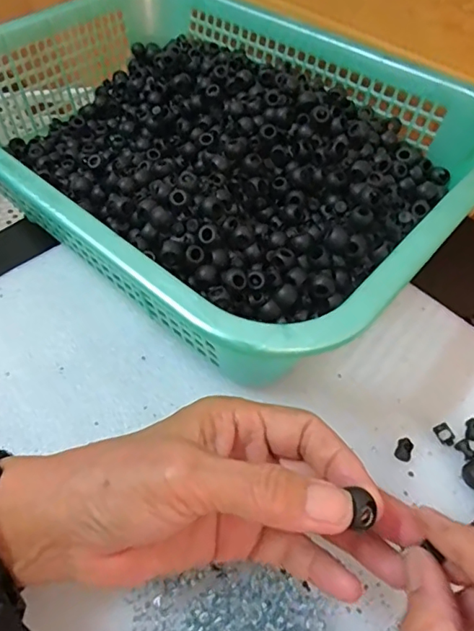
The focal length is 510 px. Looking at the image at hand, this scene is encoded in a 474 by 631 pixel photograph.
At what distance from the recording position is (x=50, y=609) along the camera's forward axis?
257mm

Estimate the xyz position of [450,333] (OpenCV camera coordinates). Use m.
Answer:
(0.148, 0.011, 0.376)

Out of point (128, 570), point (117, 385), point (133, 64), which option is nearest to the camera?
point (128, 570)

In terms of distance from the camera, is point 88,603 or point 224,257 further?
point 224,257

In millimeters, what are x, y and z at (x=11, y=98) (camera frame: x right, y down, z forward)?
(-205, -199, 439)

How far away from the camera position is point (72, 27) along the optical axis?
1.485 ft

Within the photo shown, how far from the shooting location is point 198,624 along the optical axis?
0.842 ft

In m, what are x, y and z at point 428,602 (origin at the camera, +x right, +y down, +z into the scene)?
(0.069, 0.103, 0.205)

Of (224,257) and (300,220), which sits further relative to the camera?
(300,220)

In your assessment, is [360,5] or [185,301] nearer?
[185,301]

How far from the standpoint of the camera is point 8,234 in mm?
411

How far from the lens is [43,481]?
218 millimetres

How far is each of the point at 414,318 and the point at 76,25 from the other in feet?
1.309

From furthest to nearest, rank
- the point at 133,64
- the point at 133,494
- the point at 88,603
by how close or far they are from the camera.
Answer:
the point at 133,64 → the point at 88,603 → the point at 133,494

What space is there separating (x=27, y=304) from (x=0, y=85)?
0.217 m

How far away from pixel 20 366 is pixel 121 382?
0.223 feet

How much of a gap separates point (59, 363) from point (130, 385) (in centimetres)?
5.0

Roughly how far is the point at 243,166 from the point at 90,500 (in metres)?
0.264

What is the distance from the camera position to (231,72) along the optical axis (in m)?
0.446

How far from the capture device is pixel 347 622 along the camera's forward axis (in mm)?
268

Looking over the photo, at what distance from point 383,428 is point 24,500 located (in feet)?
0.690

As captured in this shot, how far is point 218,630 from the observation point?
0.838 feet

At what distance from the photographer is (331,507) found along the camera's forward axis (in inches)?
8.08
